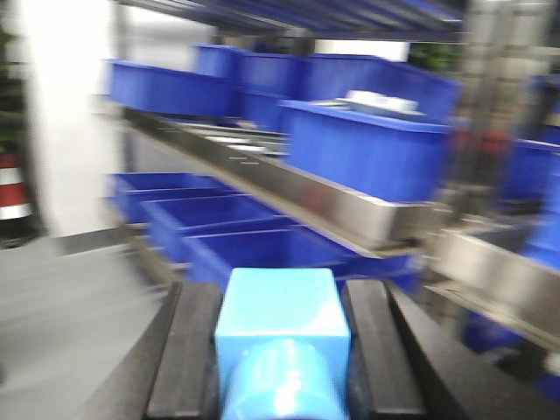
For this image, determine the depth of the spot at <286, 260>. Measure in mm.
1651 millimetres or so.
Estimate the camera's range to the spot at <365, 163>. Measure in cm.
The camera is 82 centimetres from the spot at <365, 163>.
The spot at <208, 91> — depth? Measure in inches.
68 inches, roughly.
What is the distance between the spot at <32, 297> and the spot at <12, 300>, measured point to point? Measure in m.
Roughly 0.08 metres in a straight line.
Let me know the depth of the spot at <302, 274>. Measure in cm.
Approximately 12 centimetres.
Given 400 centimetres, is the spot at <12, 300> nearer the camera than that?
yes
